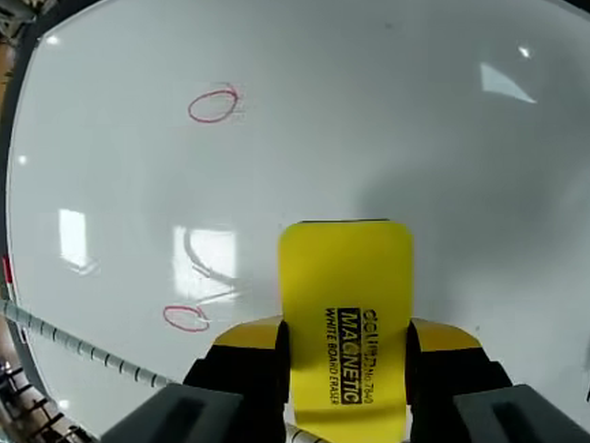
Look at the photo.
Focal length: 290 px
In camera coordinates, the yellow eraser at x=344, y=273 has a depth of 9 centimetres.
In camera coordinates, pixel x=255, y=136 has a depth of 19 centimetres.
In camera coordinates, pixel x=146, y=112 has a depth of 20 centimetres.
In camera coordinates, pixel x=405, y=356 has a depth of 9 centimetres.
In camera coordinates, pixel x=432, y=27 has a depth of 16 centimetres.
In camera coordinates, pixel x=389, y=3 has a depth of 16 centimetres.
